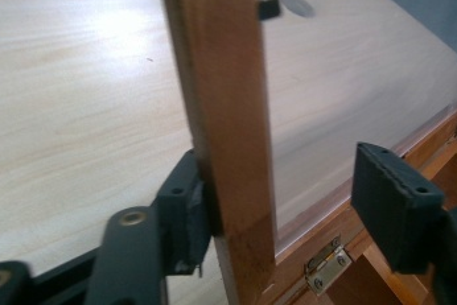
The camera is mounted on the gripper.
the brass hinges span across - 1.1 cm
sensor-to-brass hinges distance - 10.6 cm
